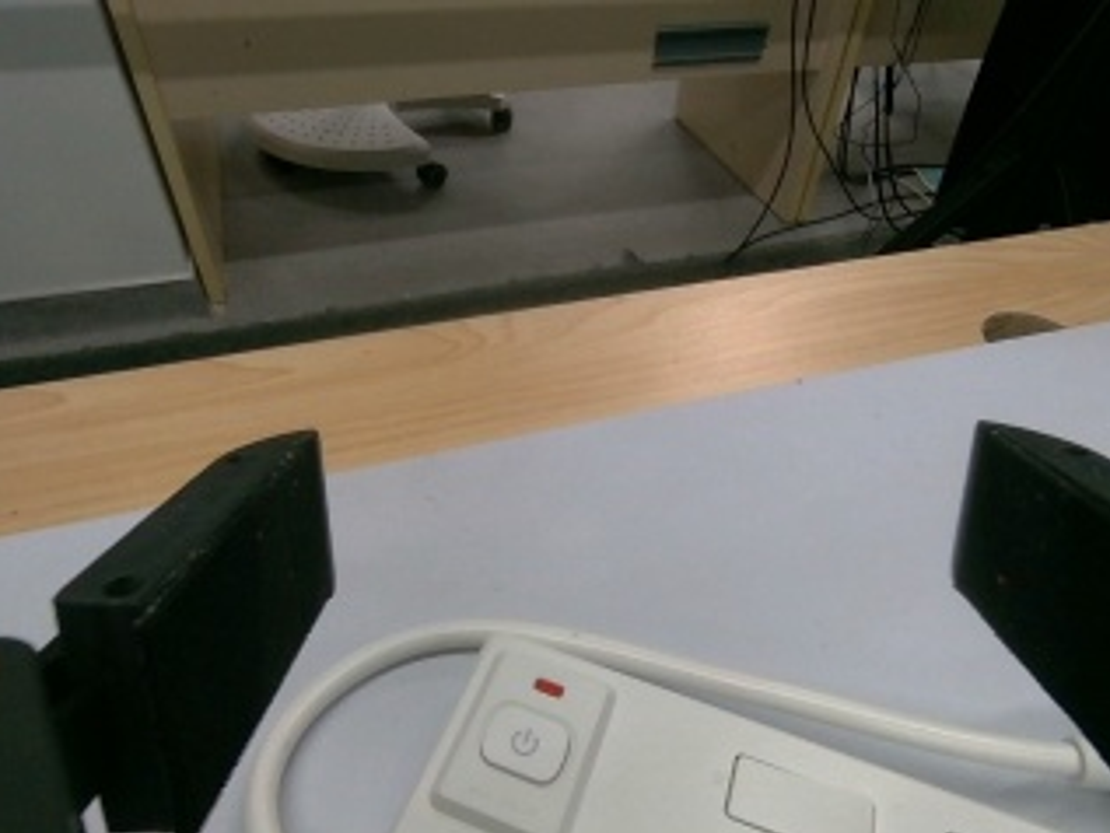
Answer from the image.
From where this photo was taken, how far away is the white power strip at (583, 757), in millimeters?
approx. 162 mm
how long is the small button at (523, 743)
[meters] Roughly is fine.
approx. 0.02 m
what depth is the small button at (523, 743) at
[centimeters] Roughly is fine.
approx. 16 cm
